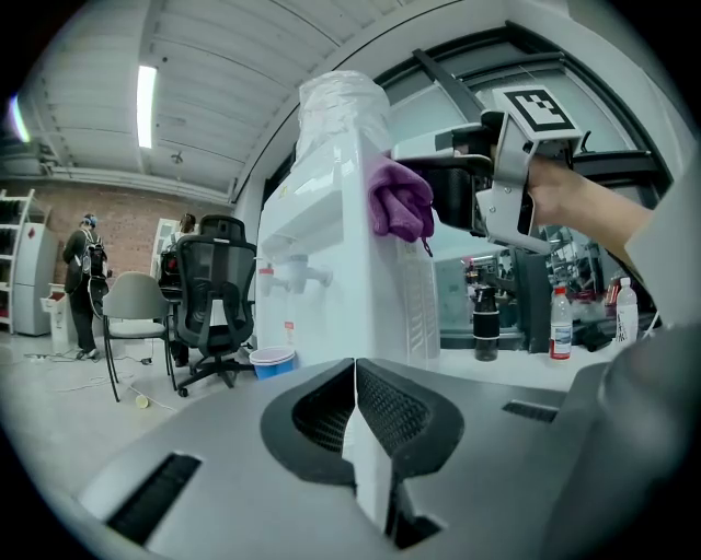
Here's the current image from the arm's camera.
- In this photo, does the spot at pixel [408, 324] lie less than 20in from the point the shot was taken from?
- yes
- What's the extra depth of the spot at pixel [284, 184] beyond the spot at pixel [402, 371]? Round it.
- 7in
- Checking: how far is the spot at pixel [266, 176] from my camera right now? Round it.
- 88in
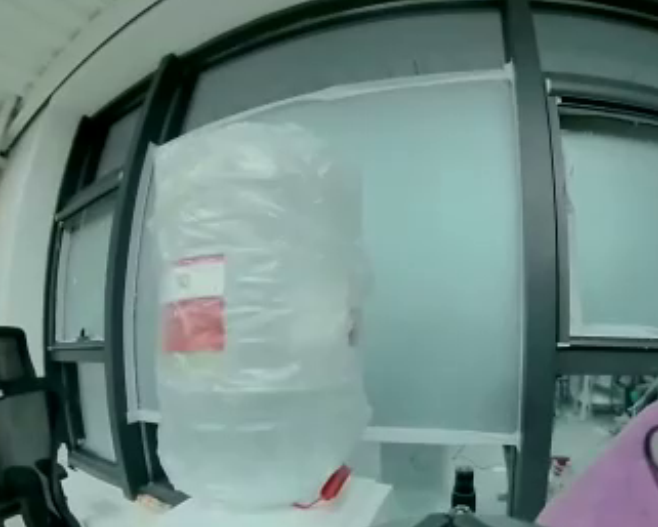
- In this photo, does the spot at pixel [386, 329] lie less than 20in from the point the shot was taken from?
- no
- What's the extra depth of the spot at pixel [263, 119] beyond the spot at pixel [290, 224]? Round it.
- 39in
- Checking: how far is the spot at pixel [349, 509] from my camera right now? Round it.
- 13in
